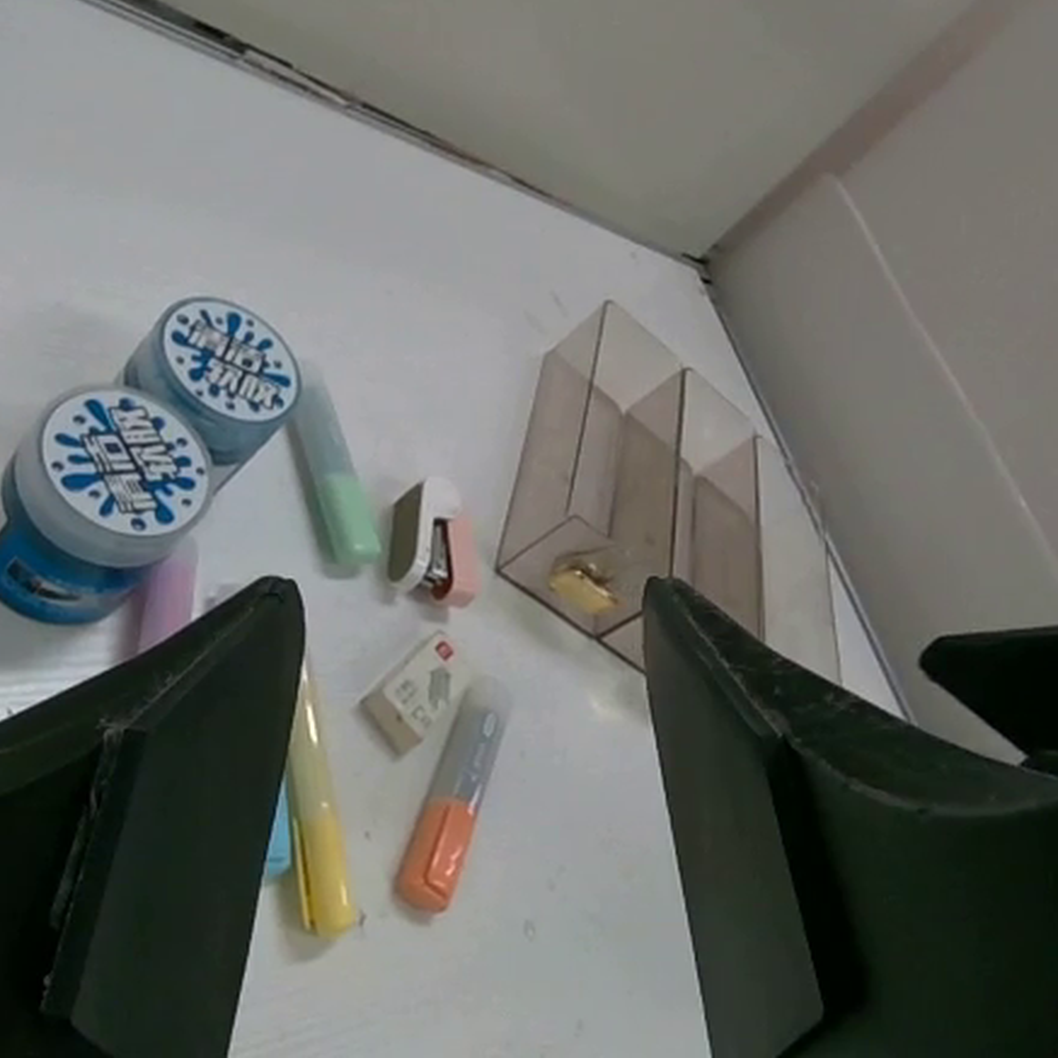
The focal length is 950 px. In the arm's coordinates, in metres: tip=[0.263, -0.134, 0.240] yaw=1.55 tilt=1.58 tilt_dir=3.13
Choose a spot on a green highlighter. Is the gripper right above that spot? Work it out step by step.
Green highlighter: pixel (337, 487)
Spot straight below the gripper: (4, 925)
Error right in the image ≈ 0.084 m
Error up in the image ≈ 0.211 m
Image right, in the arm's axes = (cos(yaw), sin(yaw)) = (cos(1.55), sin(1.55)) = (0.021, 1.000)
Image up, in the arm's axes = (-sin(yaw), cos(yaw)) = (-1.000, 0.021)
Move = error right × image right + error up × image up = 0.084 × (0.021, 1.000) + 0.211 × (-1.000, 0.021) = (-0.209, 0.088) m
New position = tip + move = (0.263, -0.134) + (-0.209, 0.088) = (0.054, -0.046) m
Distance to move = √((-0.209)² + 0.088²) = 0.227 m
Lined up (within 0.02 m)? 0.227 ≥ 0.02, so no
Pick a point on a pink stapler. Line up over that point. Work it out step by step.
Pink stapler: pixel (434, 555)
Spot straight below the gripper: (4, 925)
Error right in the image ≈ 0.140 m
Error up in the image ≈ 0.195 m
Image right, in the arm's axes = (cos(yaw), sin(yaw)) = (cos(1.55), sin(1.55)) = (0.021, 1.000)
Image up, in the arm's axes = (-sin(yaw), cos(yaw)) = (-1.000, 0.021)
Move = error right × image right + error up × image up = 0.140 × (0.021, 1.000) + 0.195 × (-1.000, 0.021) = (-0.192, 0.144) m
New position = tip + move = (0.263, -0.134) + (-0.192, 0.144) = (0.071, 0.010) m
Distance to move = √((-0.192)² + 0.144²) = 0.240 m
Lined up before the move (within 0.02 m)? 0.240 ≥ 0.02, so no
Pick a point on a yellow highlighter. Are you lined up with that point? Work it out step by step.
Yellow highlighter: pixel (332, 911)
Spot straight below the gripper: (4, 925)
Error right in the image ≈ 0.108 m
Error up in the image ≈ 0.020 m
Image right, in the arm's axes = (cos(yaw), sin(yaw)) = (cos(1.55), sin(1.55)) = (0.021, 1.000)
Image up, in the arm's axes = (-sin(yaw), cos(yaw)) = (-1.000, 0.021)
Move = error right × image right + error up × image up = 0.108 × (0.021, 1.000) + 0.020 × (-1.000, 0.021) = (-0.018, 0.108) m
New position = tip + move = (0.263, -0.134) + (-0.018, 0.108) = (0.245, -0.026) m
Distance to move = √((-0.018)² + 0.108²) = 0.109 m
Lined up (within 0.02 m)? 0.109 ≥ 0.02, so no
